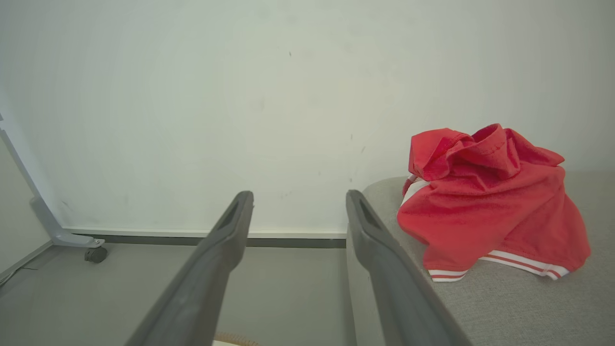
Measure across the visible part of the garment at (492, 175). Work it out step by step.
Physical size ≈ 17.2 cm
Endpoints: (491, 125), (494, 261)
Apparent size = √((494 − 491)² + (261 − 125)²) = 136 px
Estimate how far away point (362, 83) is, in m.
0.557
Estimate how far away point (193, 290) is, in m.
0.066
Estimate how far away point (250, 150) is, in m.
0.660
